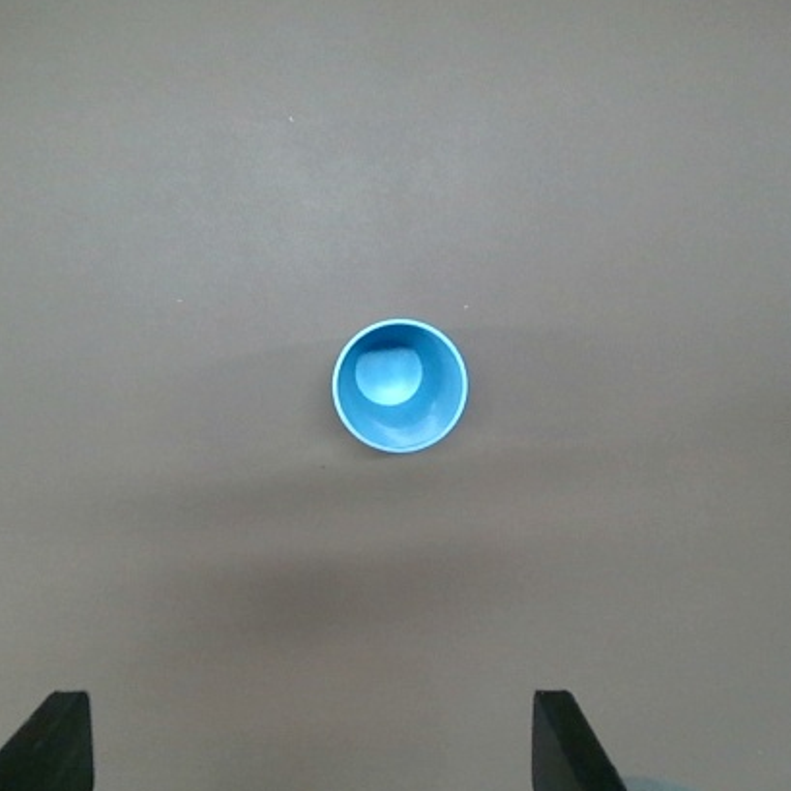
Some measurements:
The distance from the gripper fingertips to the blue cup is what?
That's about 0.377 meters.
